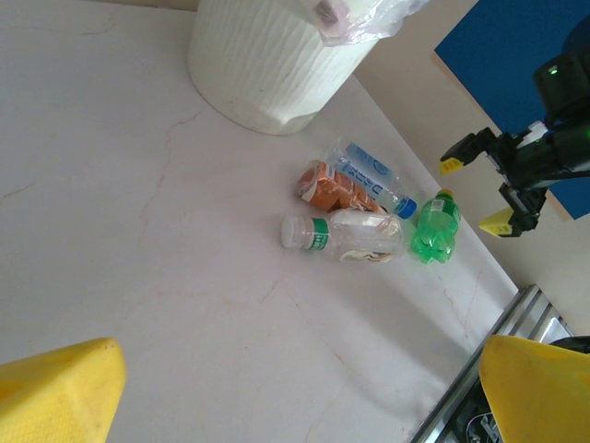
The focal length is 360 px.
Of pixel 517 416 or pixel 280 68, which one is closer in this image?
pixel 517 416

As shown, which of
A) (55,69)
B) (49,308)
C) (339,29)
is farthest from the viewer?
(55,69)

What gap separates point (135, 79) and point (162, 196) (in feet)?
0.599

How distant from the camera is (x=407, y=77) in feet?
2.568

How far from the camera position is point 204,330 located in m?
0.353

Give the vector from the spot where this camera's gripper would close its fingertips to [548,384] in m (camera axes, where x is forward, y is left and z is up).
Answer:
(-0.024, -0.047, 0.003)

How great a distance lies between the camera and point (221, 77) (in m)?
0.478

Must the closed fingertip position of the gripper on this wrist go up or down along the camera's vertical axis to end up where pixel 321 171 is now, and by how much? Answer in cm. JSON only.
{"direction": "up", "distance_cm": 9.8}

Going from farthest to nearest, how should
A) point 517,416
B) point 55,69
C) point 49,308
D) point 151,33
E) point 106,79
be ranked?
1. point 151,33
2. point 106,79
3. point 55,69
4. point 49,308
5. point 517,416

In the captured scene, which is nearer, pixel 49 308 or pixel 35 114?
pixel 49 308

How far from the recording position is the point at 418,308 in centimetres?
51.2

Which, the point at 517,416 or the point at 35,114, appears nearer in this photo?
the point at 517,416

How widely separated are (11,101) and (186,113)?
0.189 metres

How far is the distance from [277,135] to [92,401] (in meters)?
0.501

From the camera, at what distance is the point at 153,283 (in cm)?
35.2

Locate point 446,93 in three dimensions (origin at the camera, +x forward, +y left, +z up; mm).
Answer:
(735, -308, 259)

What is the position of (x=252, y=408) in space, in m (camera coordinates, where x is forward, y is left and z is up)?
(0.338, 0.041, -0.176)

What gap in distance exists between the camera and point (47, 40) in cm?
43.8

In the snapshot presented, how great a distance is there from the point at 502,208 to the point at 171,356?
0.671 meters

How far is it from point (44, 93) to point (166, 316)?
28.5 centimetres

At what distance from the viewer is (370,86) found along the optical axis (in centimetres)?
85.2

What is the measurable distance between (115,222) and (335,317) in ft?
0.872

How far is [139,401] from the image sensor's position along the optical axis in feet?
0.979

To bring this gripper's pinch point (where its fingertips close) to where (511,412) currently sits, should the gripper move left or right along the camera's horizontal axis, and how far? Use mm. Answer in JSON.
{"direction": "right", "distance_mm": 48}

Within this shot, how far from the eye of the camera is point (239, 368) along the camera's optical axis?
350 mm

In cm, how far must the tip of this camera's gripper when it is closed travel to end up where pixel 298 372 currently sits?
31.0

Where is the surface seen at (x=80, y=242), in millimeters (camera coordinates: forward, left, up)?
(339, 202, -20)
